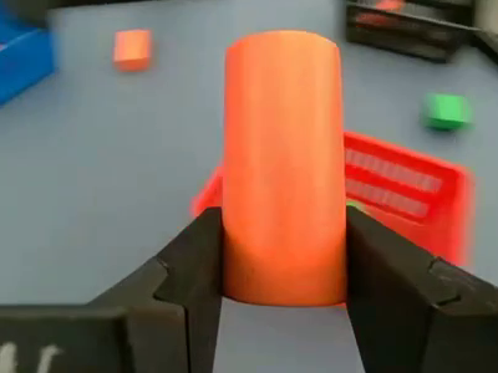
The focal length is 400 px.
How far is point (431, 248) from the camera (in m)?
0.273
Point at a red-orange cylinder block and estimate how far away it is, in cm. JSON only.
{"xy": [284, 264], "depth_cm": 8.8}
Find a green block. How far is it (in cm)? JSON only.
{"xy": [448, 112], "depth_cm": 35.9}
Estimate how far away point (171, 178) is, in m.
0.329
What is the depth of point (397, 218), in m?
0.303
